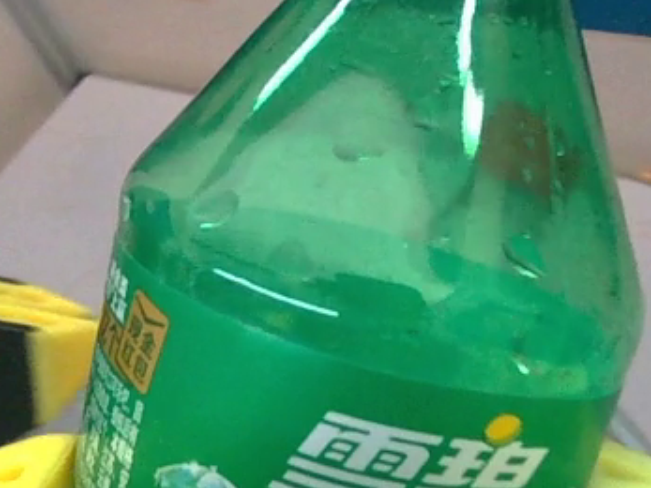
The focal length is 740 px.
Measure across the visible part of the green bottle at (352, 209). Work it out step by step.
Real size ≈ 5.3 cm
Edge pixels: (120, 203), (623, 217)
Size in pixels = √((623 - 120)² + (217 - 203)²) = 503 px
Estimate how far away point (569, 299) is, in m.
0.069
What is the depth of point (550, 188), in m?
0.072
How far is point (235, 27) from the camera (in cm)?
71.2
